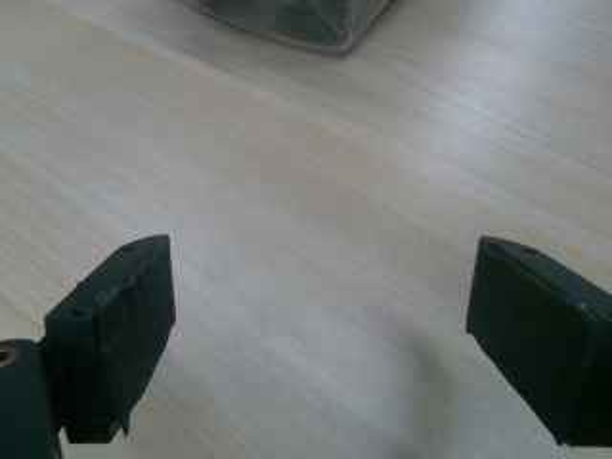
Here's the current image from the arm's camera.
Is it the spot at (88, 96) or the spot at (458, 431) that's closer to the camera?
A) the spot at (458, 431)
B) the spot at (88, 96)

A)

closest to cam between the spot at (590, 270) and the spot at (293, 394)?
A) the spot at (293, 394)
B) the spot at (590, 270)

A)

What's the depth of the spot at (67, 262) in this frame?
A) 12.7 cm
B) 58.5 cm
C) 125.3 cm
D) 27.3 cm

A)

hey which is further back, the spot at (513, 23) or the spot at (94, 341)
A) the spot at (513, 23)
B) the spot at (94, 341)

A)

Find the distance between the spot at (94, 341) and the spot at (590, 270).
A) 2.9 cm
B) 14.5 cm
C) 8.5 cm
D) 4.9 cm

B)

